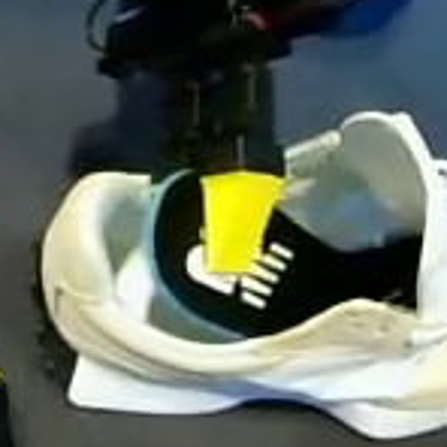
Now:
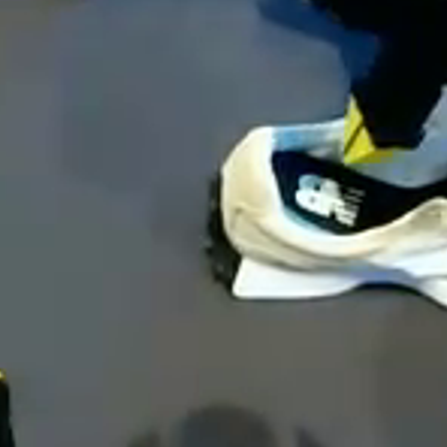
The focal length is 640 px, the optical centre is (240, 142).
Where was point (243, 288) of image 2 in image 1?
[81, 394]
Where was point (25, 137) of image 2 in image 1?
out of view
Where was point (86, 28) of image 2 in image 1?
out of view
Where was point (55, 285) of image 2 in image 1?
out of view
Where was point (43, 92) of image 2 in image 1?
out of view
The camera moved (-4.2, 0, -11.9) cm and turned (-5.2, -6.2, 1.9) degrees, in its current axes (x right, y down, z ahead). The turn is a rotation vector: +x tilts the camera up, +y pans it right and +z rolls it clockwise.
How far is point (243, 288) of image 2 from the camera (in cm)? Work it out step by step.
Same point in image 1: (81, 394)
Lens distortion: too large to triangulate
Estimated depth ≈ 42.1 cm
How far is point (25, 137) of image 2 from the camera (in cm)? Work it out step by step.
Same point in image 1: out of view, so can't triangulate
Estimated depth ≈ 49.0 cm
